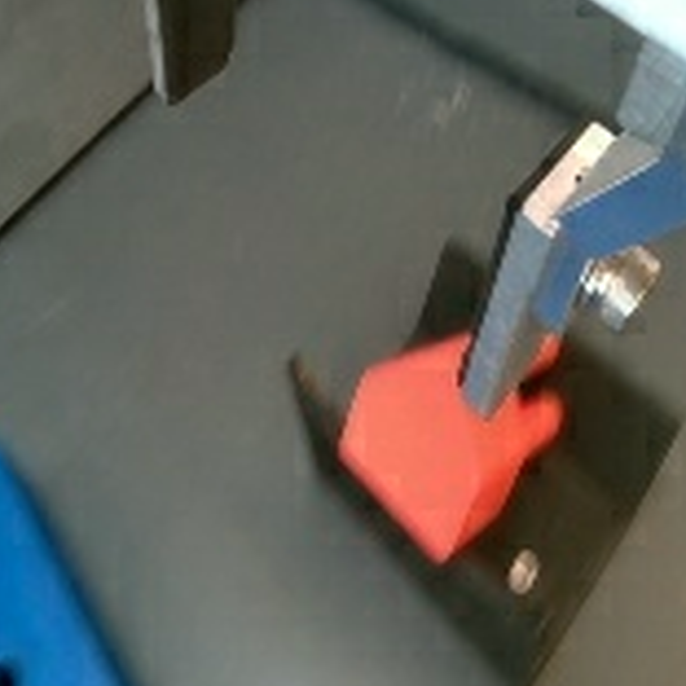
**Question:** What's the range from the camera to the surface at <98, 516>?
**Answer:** about 13.6 inches

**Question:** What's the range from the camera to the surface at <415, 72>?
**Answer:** about 17.9 inches

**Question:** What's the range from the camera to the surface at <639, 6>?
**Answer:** about 2.8 inches

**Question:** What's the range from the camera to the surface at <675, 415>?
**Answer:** about 11.5 inches

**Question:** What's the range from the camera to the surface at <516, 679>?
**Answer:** about 10.7 inches

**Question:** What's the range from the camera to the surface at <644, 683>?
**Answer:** about 11.2 inches

